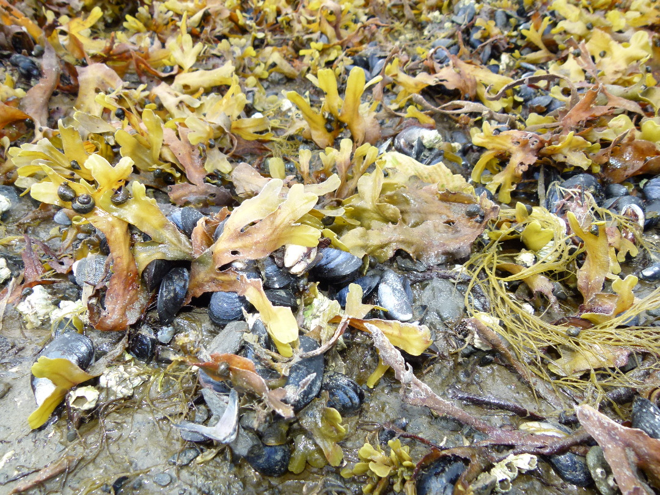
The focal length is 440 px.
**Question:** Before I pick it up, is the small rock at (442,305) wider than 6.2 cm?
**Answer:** no

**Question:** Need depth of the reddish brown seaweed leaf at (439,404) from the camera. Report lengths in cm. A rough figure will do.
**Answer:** 22 cm

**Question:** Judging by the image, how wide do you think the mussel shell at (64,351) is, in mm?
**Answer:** 25 mm

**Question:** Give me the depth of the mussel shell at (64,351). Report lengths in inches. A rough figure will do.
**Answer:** 10 in

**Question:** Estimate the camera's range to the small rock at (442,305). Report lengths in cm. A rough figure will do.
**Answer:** 28 cm

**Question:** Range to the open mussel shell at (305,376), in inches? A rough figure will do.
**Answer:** 9 in

